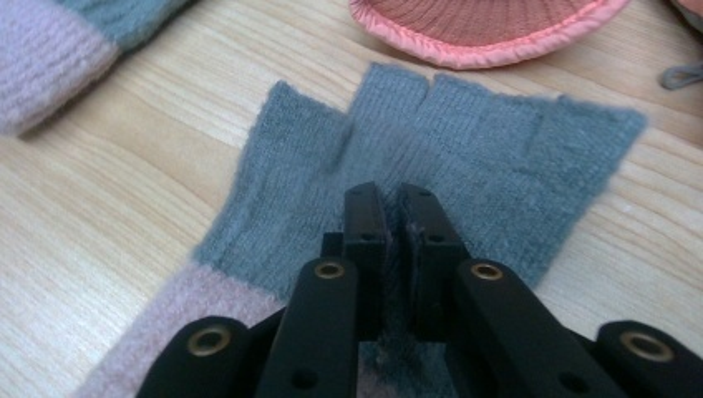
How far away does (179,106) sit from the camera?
14.2 cm

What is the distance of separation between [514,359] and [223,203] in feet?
0.336

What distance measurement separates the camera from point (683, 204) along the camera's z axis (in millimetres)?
122

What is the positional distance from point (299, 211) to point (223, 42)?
10.0 centimetres

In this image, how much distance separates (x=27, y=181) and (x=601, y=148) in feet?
0.629

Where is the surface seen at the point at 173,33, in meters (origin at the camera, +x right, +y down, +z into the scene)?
(-0.079, -0.073, 0.159)

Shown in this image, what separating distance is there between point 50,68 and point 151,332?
10.4 cm

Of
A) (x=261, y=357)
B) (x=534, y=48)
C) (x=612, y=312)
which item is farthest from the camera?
(x=534, y=48)

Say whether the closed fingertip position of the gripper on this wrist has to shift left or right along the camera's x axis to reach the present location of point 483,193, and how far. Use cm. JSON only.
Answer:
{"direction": "right", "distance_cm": 2.8}

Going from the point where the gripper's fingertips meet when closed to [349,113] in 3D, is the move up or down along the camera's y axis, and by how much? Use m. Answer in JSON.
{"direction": "up", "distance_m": 0.036}

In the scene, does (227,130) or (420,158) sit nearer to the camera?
(420,158)

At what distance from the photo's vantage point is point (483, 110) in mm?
117

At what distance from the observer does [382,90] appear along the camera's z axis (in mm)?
130

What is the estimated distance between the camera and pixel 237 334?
0.192 ft

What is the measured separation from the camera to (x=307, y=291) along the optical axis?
6.4 cm

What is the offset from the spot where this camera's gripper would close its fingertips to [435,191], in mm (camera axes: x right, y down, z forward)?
(15, -9, -11)

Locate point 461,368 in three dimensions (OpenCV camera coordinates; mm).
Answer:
(21, 32, 67)

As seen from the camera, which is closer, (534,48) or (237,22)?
(534,48)

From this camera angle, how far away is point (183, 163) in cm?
13.1

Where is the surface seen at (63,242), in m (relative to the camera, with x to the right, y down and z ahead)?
(-0.095, 0.015, 0.119)

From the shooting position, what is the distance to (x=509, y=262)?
0.309 feet

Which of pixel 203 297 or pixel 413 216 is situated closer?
pixel 413 216

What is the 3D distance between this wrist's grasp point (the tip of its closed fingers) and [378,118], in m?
0.034

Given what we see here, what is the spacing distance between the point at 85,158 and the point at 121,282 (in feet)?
0.173

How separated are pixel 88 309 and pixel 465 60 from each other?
0.156 metres

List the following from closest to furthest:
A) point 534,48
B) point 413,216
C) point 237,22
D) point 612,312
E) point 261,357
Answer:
1. point 261,357
2. point 413,216
3. point 612,312
4. point 534,48
5. point 237,22

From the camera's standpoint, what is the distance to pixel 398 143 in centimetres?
11.2
